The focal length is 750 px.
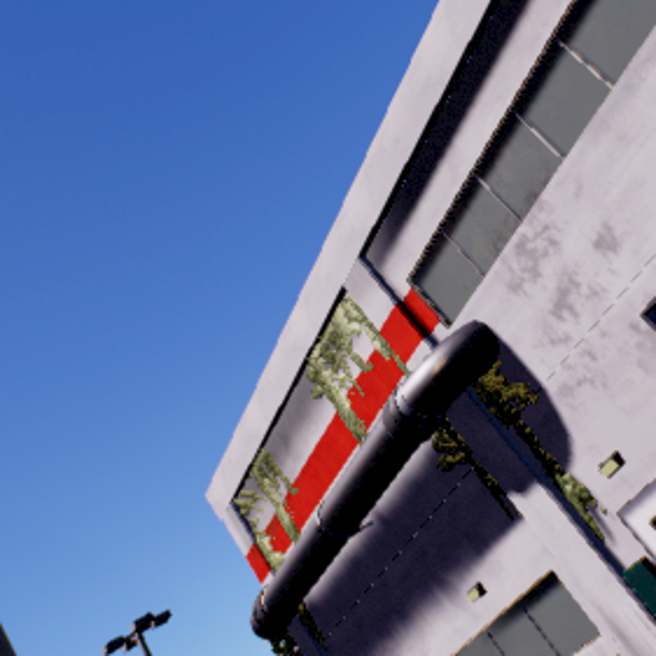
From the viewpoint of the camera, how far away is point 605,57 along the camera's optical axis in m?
11.3

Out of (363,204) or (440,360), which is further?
(363,204)

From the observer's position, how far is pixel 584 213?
40.0ft

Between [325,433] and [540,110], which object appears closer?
[540,110]

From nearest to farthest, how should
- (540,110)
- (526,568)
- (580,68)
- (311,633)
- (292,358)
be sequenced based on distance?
(580,68) → (540,110) → (526,568) → (292,358) → (311,633)

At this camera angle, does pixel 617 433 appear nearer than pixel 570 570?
Yes

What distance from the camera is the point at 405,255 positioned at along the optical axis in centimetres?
1587

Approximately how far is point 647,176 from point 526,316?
3.62 m

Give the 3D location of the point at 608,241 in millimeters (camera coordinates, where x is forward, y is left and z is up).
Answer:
(11977, -4742, 1462)

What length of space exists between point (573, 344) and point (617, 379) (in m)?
1.00

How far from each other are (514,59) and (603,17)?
5.79ft

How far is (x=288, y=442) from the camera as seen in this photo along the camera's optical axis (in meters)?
21.3

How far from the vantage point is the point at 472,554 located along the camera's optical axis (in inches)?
651

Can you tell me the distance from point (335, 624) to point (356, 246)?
444 inches

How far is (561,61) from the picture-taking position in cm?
1194

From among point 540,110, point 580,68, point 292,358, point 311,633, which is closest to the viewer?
point 580,68

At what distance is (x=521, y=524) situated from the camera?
15147 millimetres

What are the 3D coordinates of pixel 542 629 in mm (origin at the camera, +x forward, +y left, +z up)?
(15599, -4556, -6222)

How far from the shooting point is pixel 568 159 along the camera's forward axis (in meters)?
12.2

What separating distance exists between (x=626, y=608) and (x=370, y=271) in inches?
331

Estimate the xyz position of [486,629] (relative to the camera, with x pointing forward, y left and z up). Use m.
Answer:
(16.96, -3.66, -6.69)

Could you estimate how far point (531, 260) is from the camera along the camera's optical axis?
13317mm

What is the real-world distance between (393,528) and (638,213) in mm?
10318
